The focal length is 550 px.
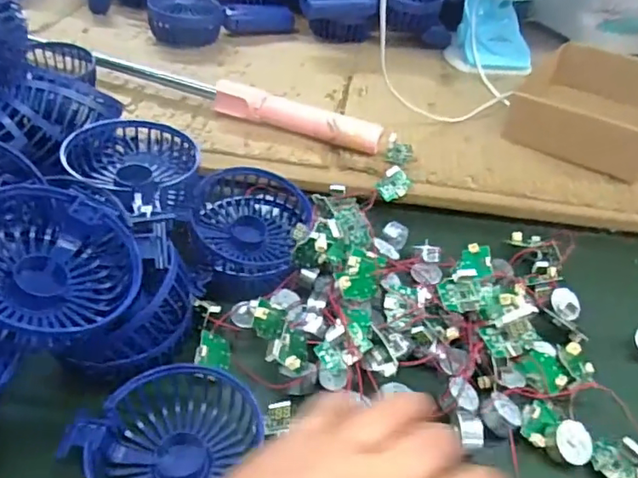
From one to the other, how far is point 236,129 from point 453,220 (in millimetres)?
224

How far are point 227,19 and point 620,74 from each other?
45.3cm

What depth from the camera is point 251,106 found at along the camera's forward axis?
52.6 centimetres

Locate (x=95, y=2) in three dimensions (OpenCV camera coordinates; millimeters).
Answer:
(-285, -301, 705)

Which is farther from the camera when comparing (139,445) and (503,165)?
(503,165)

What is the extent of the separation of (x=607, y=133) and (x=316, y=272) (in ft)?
1.00

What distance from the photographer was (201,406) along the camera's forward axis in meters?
0.34

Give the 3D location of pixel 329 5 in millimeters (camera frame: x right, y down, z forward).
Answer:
(13, -278, 659)

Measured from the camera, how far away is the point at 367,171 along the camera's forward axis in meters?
0.51

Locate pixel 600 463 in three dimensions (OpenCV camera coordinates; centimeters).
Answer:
(16.6, 13.2, 32.6)

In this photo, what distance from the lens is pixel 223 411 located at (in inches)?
13.15

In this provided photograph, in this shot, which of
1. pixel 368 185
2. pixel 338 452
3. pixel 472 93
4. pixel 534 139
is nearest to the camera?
pixel 338 452

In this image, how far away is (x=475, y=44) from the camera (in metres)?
0.68

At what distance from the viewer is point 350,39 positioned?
2.310ft

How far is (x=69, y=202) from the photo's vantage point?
31.3cm

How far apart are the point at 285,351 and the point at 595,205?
0.32m

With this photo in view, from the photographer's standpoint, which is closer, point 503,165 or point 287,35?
point 503,165

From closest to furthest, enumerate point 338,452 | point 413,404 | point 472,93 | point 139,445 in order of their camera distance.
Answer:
point 338,452
point 413,404
point 139,445
point 472,93

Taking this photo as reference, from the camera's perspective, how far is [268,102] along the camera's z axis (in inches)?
20.62

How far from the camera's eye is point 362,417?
223 millimetres

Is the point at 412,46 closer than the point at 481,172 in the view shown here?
No

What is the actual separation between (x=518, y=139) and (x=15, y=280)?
18.28 inches

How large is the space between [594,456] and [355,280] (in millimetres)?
177
